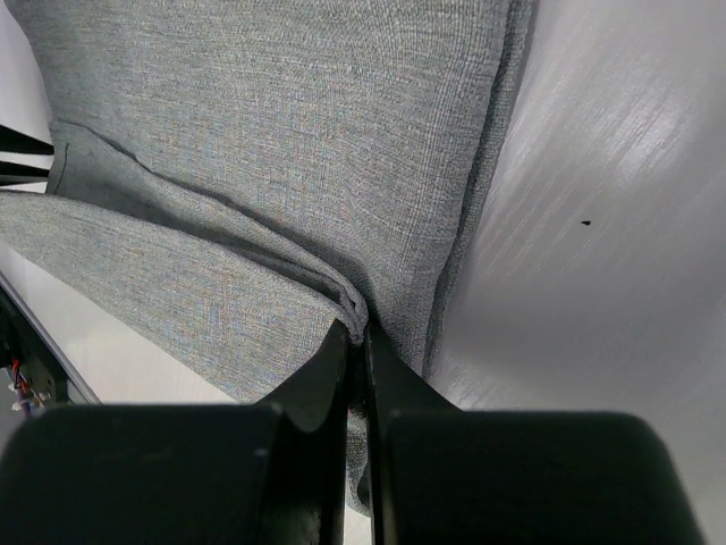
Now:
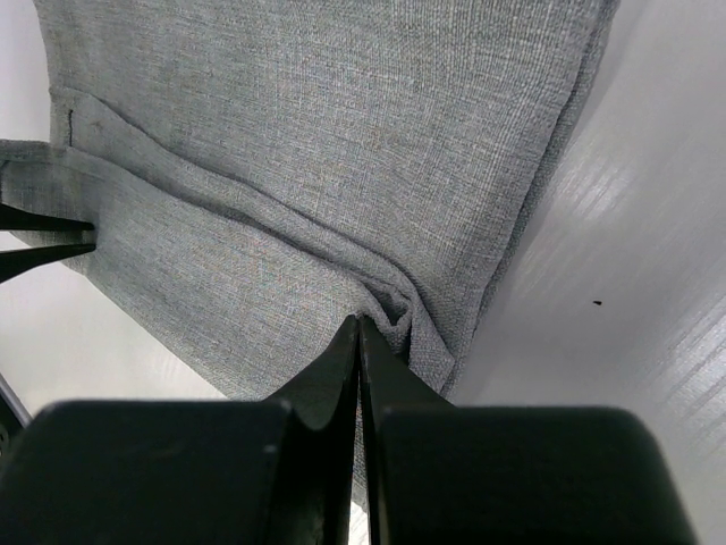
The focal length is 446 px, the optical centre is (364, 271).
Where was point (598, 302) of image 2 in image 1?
[586, 222]
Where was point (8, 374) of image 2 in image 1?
[46, 324]
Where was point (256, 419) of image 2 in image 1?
on the gripper
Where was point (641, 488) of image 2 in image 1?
on the gripper
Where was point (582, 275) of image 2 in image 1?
[566, 193]
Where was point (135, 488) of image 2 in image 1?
on the gripper
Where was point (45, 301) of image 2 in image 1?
hidden
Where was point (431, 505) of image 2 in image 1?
on the gripper
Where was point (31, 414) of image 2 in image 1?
[70, 361]
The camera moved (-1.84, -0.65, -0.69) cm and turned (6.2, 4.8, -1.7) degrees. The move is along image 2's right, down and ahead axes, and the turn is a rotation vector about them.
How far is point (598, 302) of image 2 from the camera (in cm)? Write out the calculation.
Same point in image 1: (586, 222)
Lens distortion: small
With the camera's turn undone = (586, 222) rotated by (-6.2, -4.8, 1.7) degrees = (541, 277)
Shift in x = 541 - 598 = -57 px
Pixels from centre = 541 - 364 = 177 px
Depth = (focal length * move right - pixels from centre * move ahead) / shift = (446 * (-1.84) - 177 * (-0.69)) / (-57) = (-820.64 - (-122.13)) / (-57) = -698.51 / (-57) = 12.3 cm
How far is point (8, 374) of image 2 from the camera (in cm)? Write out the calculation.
Same point in image 1: (46, 324)
Lens distortion: small
With the camera's turn undone = (46, 324) rotated by (-6.2, -4.8, 1.7) degrees = (-23, 368)
Shift in x = -23 - 8 = -31 px
Pixels from centre = -23 - 364 = -387 px
Depth = (focal length * move right - pixels from centre * move ahead) / shift = (446 * (-1.84) - (-387) * (-0.69)) / (-31) = (-820.64 - 267.03) / (-31) = -1087.67 / (-31) = 35.1 cm
